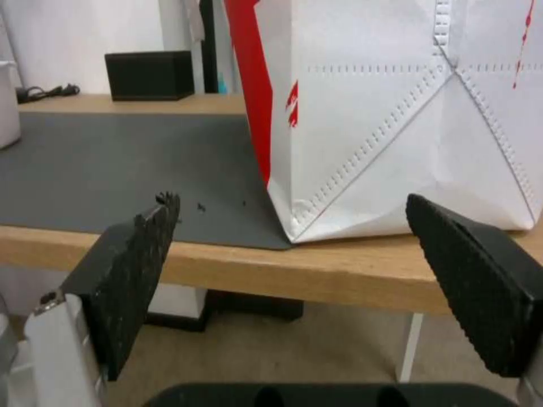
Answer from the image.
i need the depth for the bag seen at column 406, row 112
roughly 18.3 cm
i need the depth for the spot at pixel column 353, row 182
roughly 19.4 cm
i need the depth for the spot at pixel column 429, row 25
roughly 16.9 cm
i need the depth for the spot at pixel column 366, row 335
roughly 117.2 cm
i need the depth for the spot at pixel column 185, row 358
roughly 108.3 cm
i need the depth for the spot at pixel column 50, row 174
roughly 35.3 cm
